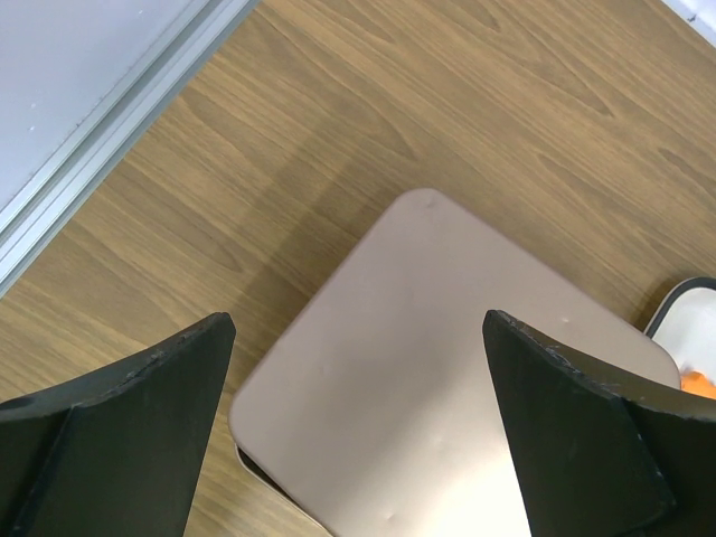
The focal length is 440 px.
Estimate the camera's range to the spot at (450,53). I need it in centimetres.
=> Depth: 35.1 centimetres.
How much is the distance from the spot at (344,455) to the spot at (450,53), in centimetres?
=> The distance is about 31.0 centimetres.
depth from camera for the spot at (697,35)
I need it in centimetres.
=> The camera is 38.9 centimetres from the spot at (697,35).
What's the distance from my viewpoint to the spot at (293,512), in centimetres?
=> I'd say 30.8 centimetres.
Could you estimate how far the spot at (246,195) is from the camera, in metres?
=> It's about 0.318 metres away.
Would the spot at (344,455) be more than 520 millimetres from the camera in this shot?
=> no
